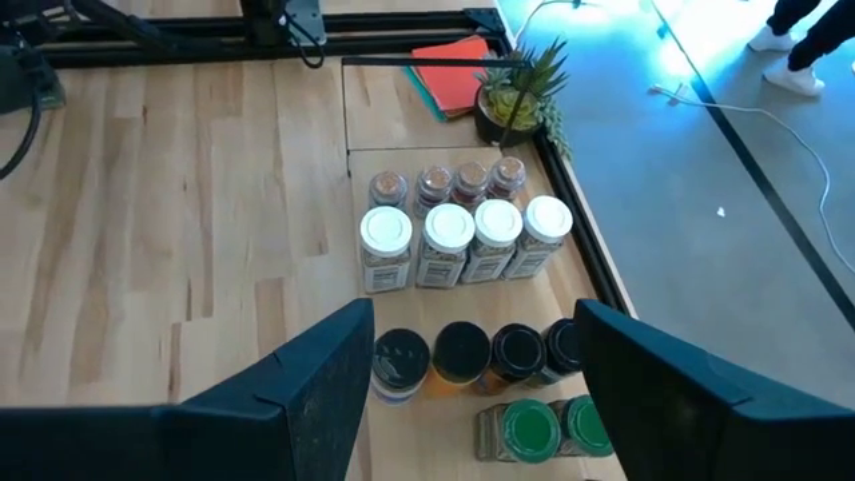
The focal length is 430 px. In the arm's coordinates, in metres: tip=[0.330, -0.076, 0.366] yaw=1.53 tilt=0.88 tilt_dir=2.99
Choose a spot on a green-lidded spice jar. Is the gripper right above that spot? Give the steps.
Green-lidded spice jar: at (517, 432)
Going straight down, the gripper lands at: (395, 437)
Gap right in the picture ≈ 0.082 m
Gap up in the picture ≈ -0.005 m
Picture right, in the arm's axes = (cos(yaw), sin(yaw)) = (cos(1.53), sin(1.53)) = (0.041, 0.999)
Picture up, in the arm's axes = (-sin(yaw), cos(yaw)) = (-0.999, 0.041)
Move = gap right × picture right + gap up × picture up = 0.082 × (0.041, 0.999) + (-0.005) × (-0.999, 0.041) = (0.008, 0.082) m
New position = tip + move = (0.330, -0.076) + (0.008, 0.082) = (0.338, 0.006) m
Length of the move = √(0.008² + 0.082²) = 0.082 m
Lined up (within 0.02 m)? 0.082 ≥ 0.02, so no
